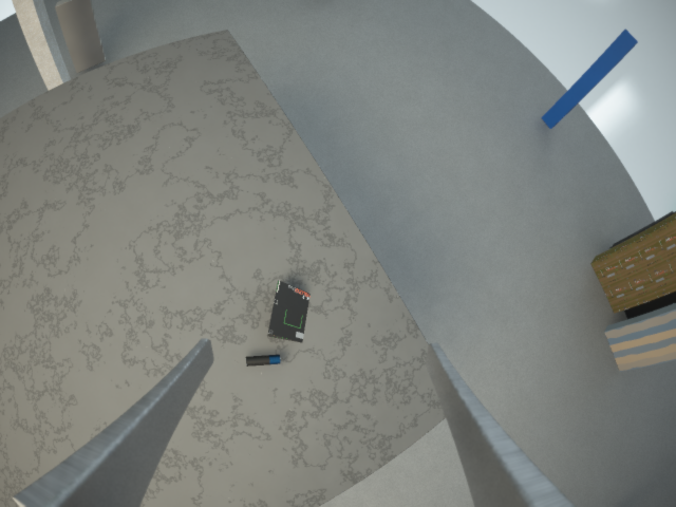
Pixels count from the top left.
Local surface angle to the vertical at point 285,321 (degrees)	56 degrees
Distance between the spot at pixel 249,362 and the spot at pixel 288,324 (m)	0.081 meters
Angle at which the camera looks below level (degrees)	64 degrees
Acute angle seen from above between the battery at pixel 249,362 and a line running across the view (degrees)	8 degrees
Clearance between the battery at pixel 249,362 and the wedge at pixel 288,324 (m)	0.024 meters
